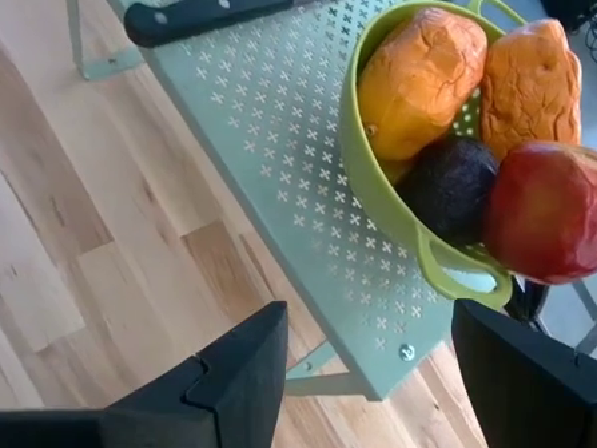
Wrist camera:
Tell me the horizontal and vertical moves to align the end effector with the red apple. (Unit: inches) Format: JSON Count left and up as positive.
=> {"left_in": -3.0, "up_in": 0.3}
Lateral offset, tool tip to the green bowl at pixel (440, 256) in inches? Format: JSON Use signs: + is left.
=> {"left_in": -1.3}
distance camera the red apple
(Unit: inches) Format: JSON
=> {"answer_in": 6.6}
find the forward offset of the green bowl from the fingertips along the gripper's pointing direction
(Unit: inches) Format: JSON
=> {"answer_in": 3.0}
